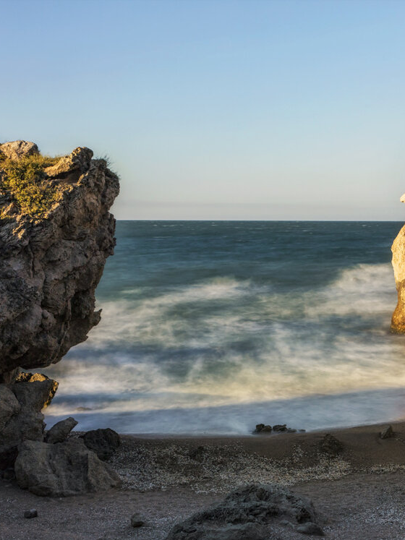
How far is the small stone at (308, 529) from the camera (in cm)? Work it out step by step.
Endpoints: (295, 527), (323, 529)
True size ≈ 32.9 cm
Size in pixels = √((323 − 295)² + (529 − 527)²) = 28 px
Focal length ≈ 510 px
Distance = focal length × true size / size in pixels = 510 × 32.9 / 28 = 599.2 cm
